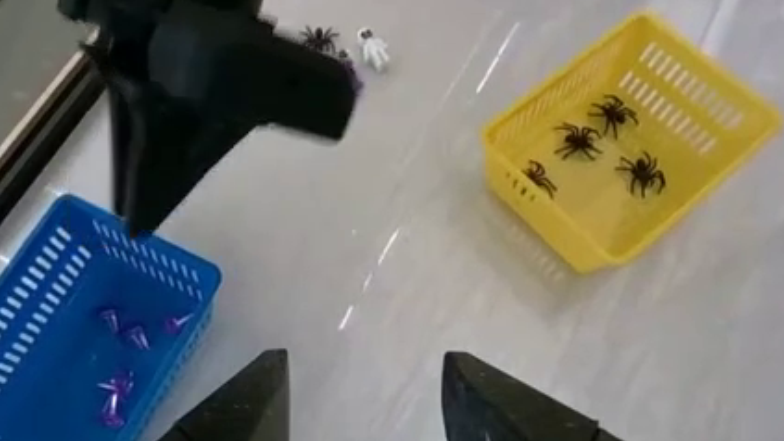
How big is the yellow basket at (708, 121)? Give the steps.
Real size ≈ 15.1 cm
Edges: (527, 221), (711, 59)
Apparent size = √((711 − 527)² + (221 − 59)²) = 245 px
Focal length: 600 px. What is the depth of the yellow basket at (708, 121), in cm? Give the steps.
Distance from the camera = focal length × real size ÷ apparent size = 600 × 15.1 ÷ 245 = 37.0 cm
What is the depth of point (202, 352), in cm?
37.4
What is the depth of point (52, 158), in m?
0.427
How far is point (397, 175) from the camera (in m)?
0.411
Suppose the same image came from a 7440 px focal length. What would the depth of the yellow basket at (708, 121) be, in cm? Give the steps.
Distance from the camera = focal length × real size ÷ apparent size = 7440 × 15.1 ÷ 245 = 458.5 cm
